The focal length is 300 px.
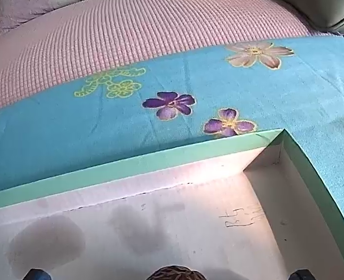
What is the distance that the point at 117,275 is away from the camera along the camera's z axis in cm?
15.9

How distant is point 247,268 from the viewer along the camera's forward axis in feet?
0.50

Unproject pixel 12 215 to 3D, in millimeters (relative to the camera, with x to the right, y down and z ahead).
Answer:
(-118, 52, 195)

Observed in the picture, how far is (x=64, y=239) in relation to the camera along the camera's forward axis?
18.2 centimetres

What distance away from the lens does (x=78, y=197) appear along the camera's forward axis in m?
0.20

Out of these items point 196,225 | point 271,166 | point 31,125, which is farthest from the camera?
point 31,125

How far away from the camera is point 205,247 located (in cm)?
16.6

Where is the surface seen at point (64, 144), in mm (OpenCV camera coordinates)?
(-96, 2, 259)

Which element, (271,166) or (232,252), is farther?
(271,166)

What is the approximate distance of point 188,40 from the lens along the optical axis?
0.40 meters

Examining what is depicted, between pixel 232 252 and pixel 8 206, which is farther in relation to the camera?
pixel 8 206

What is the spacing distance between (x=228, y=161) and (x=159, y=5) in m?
0.39

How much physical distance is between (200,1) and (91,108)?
0.31 metres

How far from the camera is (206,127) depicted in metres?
0.25

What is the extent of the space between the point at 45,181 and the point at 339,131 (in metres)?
0.23

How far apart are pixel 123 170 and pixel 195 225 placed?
5.7 centimetres

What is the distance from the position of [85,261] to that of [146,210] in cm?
5.2

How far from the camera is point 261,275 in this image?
147mm

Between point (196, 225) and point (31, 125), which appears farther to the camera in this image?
point (31, 125)

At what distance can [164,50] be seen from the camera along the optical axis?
394mm

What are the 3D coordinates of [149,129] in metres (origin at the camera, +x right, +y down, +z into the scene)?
(-0.019, -0.009, 0.255)

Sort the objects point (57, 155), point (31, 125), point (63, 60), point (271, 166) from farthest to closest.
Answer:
1. point (63, 60)
2. point (31, 125)
3. point (57, 155)
4. point (271, 166)

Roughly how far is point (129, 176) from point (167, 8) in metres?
0.37
